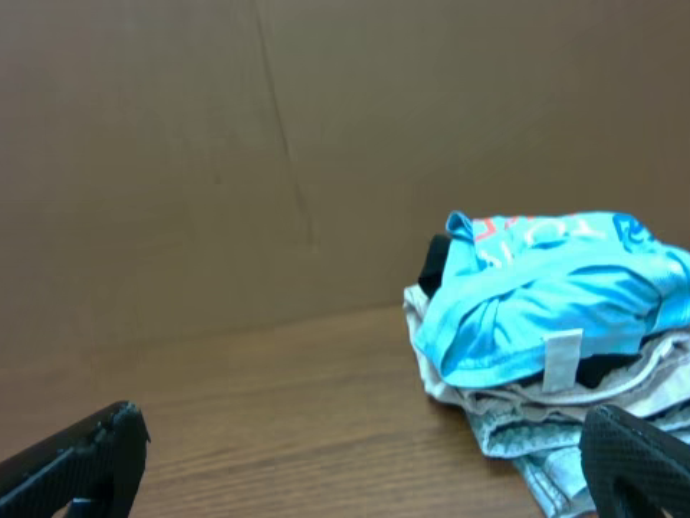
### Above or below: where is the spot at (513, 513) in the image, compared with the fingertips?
Below.

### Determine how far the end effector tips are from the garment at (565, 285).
About 294 mm.

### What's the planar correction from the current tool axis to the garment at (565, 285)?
Right: 150 mm / down: 92 mm.

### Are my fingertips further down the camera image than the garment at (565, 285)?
Yes.

